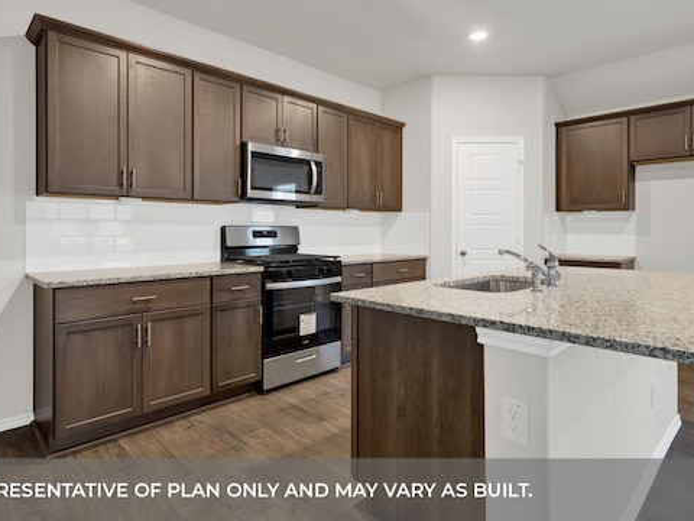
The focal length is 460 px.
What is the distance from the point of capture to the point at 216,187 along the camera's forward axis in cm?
317

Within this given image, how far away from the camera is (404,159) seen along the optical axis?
4.82 metres

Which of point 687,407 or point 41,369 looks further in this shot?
point 687,407

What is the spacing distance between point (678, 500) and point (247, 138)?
10.3 feet

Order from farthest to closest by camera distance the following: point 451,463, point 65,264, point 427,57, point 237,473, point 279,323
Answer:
point 427,57
point 279,323
point 65,264
point 237,473
point 451,463

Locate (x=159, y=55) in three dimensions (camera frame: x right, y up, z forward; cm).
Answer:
(-116, 127, 281)

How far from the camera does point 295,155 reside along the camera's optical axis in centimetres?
364

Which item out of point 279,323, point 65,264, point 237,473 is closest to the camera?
point 237,473

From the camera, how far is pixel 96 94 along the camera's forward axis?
2.55 meters

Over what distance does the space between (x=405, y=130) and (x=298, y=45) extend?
4.89ft

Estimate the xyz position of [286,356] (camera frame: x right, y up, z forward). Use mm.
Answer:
(-433, -689, 3287)

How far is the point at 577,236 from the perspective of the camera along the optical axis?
5.05 meters

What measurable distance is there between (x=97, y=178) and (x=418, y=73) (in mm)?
3141

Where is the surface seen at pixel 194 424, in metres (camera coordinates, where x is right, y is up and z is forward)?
(-0.90, -0.96, 2.66)

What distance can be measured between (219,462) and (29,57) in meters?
2.49

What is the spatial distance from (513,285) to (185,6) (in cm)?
278

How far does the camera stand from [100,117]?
2576 mm

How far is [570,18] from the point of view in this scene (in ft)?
11.1

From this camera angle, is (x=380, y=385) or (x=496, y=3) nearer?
(x=380, y=385)

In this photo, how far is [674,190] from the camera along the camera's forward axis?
4426mm

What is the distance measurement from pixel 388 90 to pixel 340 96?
66 centimetres

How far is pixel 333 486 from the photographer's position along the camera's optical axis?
6.69ft

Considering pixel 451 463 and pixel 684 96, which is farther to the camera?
pixel 684 96
